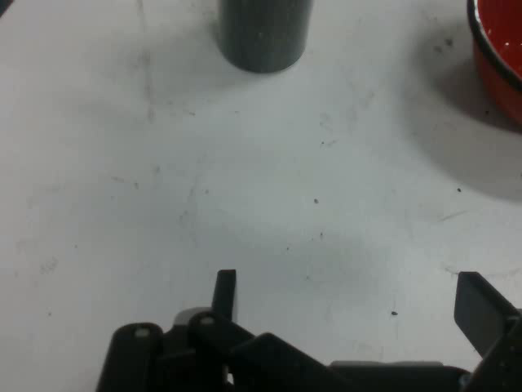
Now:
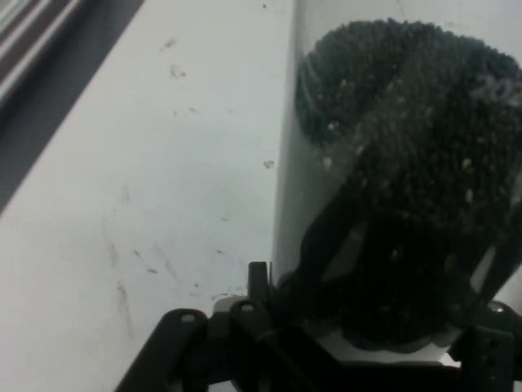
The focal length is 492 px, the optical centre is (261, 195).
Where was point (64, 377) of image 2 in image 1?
[94, 47]
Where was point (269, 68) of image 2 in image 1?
out of view
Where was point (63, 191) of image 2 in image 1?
out of view
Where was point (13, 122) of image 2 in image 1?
out of view
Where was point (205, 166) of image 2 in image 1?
out of view
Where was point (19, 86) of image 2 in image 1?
out of view
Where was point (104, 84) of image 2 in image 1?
out of view
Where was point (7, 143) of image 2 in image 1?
out of view
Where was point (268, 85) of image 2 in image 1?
out of view
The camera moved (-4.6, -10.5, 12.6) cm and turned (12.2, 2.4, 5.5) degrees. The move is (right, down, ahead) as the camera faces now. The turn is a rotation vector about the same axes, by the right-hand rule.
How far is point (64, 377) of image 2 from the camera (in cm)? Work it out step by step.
Same point in image 1: (94, 47)
Lens distortion: small
Without the rotation = (94, 47) rotated by (-12.2, -2.4, -5.5) degrees = (69, 171)
Shift in y = 171 - 377 = -206 px
Pixels from centre = 171 - 195 = -24 px
Depth = (focal length × move down - pixels from centre × move ahead) / shift = (492 × (-10.5) - (-24) × 12.6) / (-206) = (-5166 - (-302.4)) / (-206) = -4863.6 / (-206) = 23.6 cm
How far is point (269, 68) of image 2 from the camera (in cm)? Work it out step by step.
Same point in image 1: out of view, so can't triangulate
Depth ≈ 39.1 cm
